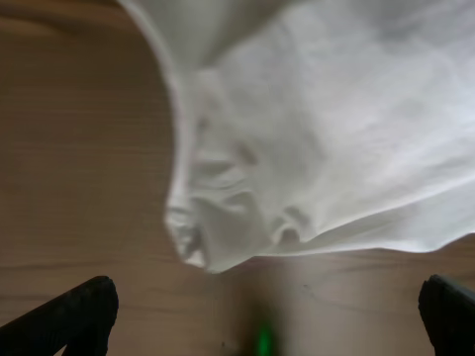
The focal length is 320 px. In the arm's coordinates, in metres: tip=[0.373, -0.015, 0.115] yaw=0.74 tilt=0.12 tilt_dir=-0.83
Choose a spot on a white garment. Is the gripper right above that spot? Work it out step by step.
White garment: at (378, 114)
Going straight down, the gripper lands at: (269, 120)
Gap right in the image ≈ 0.068 m
Gap up in the image ≈ 0.005 m
Image right, in the arm's axes = (cos(yaw), sin(yaw)) = (cos(0.74), sin(0.74)) = (0.738, 0.674)
Image up, in the arm's axes = (-sin(yaw), cos(yaw)) = (-0.674, 0.738)
Move = gap right * image right + gap up * image up = 0.068 * (0.738, 0.674) + 0.005 * (-0.674, 0.738) = (0.047, 0.050) m
Goal = tip + move = (0.373, -0.015) + (0.047, 0.050) = (0.420, 0.035) m
Distance to move = sqrt(0.047^2 + 0.050^2) = 0.069 m
Lined up (within 0.02 m)? 0.069 >= 0.02, so no
